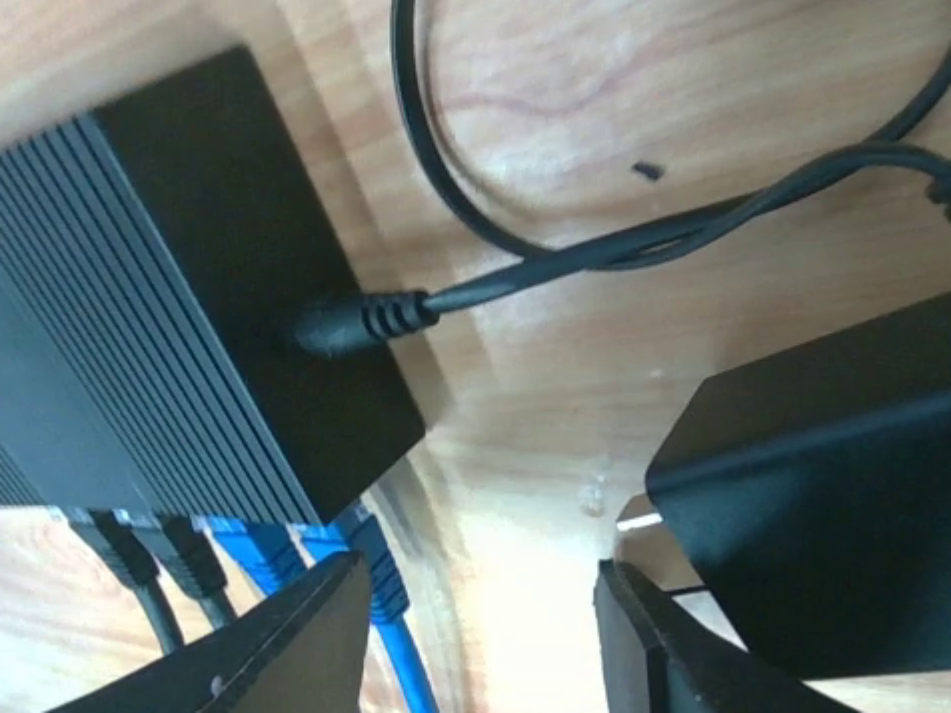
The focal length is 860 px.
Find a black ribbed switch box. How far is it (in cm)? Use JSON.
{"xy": [52, 306], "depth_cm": 13.5}
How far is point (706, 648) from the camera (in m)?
0.10
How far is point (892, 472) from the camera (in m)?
0.08
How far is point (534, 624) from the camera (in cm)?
17.0
